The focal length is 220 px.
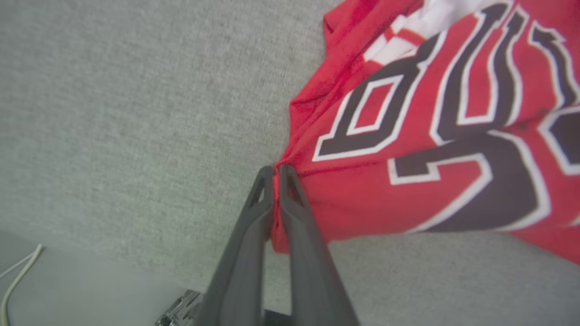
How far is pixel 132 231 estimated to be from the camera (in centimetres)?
11.1

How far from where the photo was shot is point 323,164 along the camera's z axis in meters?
0.102

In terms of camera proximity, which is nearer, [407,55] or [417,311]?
[407,55]

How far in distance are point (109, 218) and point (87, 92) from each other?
6.4 cm

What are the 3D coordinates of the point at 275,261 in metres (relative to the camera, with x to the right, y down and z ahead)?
(-0.007, 0.056, 0.118)

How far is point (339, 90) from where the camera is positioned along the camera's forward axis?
105 mm

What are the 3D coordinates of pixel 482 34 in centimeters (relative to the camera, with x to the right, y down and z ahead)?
(8.6, -5.4, 9.3)

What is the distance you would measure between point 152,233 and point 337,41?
5.17 inches

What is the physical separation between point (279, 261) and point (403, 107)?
0.097 meters

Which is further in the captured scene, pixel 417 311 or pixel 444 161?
pixel 417 311

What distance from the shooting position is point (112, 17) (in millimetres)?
105

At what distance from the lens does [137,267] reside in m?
0.114

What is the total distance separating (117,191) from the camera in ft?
0.355

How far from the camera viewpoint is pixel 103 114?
4.17 inches

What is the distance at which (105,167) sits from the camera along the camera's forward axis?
0.108 meters

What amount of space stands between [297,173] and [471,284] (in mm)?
121

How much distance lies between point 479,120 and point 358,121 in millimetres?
47

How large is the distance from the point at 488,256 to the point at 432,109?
98 millimetres

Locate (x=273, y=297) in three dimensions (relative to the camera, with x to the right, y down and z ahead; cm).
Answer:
(-0.9, 7.9, 12.2)

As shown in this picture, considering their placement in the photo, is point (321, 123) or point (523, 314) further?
point (523, 314)

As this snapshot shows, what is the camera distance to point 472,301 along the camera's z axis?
123 mm
